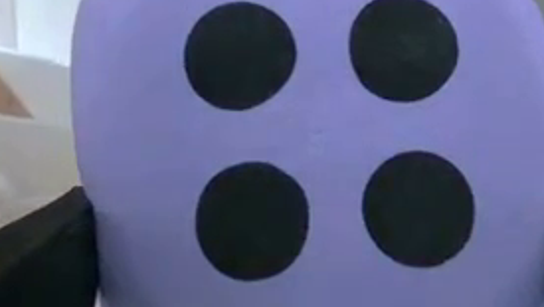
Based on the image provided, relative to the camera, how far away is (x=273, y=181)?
0.322ft

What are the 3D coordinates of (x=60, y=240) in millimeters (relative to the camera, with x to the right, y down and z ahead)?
(-29, 12, 88)

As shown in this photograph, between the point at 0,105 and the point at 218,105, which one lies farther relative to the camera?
the point at 0,105

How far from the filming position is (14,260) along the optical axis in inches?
3.09

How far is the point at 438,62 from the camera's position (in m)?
0.100

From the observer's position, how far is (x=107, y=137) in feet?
0.318

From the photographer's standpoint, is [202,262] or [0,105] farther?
[0,105]

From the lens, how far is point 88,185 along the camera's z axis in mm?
99

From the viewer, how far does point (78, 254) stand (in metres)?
0.094

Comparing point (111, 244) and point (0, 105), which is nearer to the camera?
point (111, 244)

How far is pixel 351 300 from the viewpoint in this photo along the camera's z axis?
100 mm

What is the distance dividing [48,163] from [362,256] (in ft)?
0.676

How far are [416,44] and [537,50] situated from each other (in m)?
0.021

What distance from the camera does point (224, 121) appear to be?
9.7cm

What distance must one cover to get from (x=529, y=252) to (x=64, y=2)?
0.845ft

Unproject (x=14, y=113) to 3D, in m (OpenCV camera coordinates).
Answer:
(-0.113, -0.018, 0.280)

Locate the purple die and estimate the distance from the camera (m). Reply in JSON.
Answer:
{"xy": [315, 145], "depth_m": 0.098}
